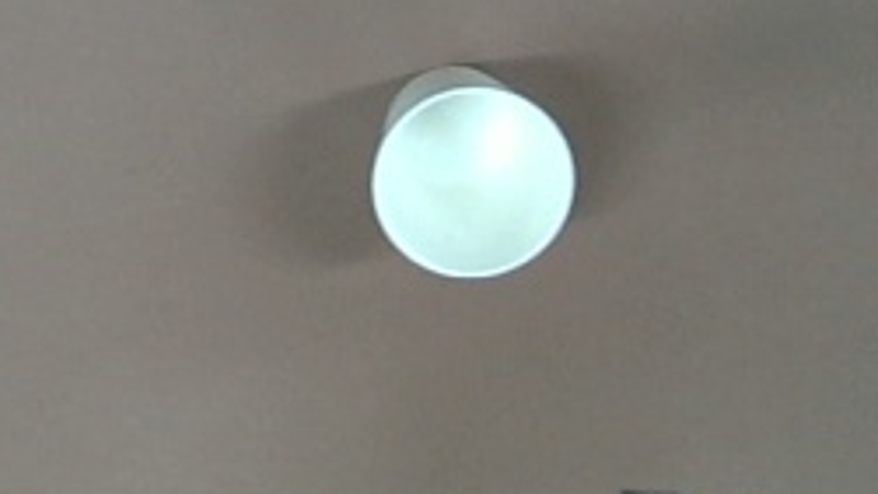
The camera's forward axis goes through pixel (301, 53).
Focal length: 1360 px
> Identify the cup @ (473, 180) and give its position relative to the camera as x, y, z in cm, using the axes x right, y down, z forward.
(6.7, 4.9, 52.6)
